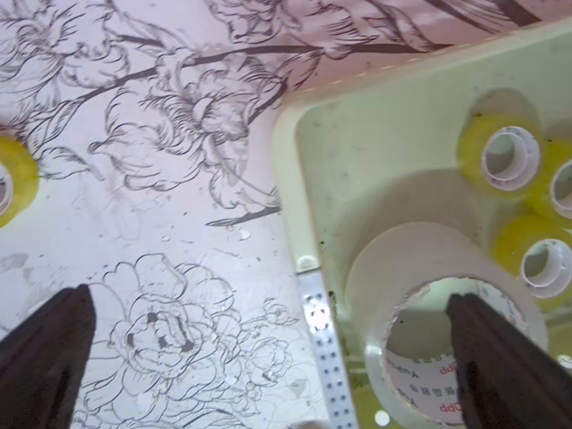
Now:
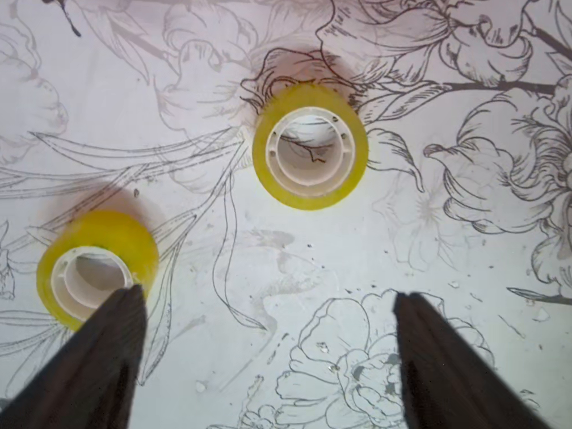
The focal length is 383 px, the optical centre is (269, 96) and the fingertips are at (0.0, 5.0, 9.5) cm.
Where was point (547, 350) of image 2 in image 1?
[265, 259]
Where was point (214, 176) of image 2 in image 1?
out of view
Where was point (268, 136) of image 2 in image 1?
out of view
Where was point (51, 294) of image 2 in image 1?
out of view
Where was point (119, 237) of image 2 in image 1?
out of view
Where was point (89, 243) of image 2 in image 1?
out of view
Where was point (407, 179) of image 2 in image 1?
[87, 176]
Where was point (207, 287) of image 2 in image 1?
out of view
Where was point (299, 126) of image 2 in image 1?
out of view
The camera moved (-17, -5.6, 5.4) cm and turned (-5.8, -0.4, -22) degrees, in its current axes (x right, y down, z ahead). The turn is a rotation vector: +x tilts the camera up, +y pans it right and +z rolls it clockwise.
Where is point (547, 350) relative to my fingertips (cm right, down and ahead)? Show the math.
Match in image 1: (265, 259)
Lens distortion: small
With the camera's turn undone = (265, 259) rotated by (5.8, 0.4, 22) degrees = (216, 204)
Shift in x = 216 - 547 = -331 px
Pixels from centre = 216 - 269 = -53 px
Depth = (focal length · move right - pixels from centre · move ahead) / shift = (383 · (-17) - (-53) · 5.4) / (-331) = (-6511 - (-286.2)) / (-331) = -6224.8 / (-331) = 18.8 cm
Right of the camera ≈ 13.8 cm
Down from the camera ≈ 11.8 cm
From the fingertips = (right, down, depth) - fingertips = (13.8, 11.8, 18.8) - (0.0, 5.0, 9.5) = (13.8, 6.8, 9.3) cm
Between the fingers? no
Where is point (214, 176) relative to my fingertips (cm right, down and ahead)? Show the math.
Match in image 1: out of view, so can't triangulate
Estimated depth ≈ 17.0 cm
Right of the camera ≈ -2.5 cm
Down from the camera ≈ 3.3 cm
From the fingertips = (right, down, depth) - fingertips = (-2.5, 3.3, 17.0) - (0.0, 5.0, 9.5) = (-2.5, -1.7, 7.5) cm
Between the fingers? no
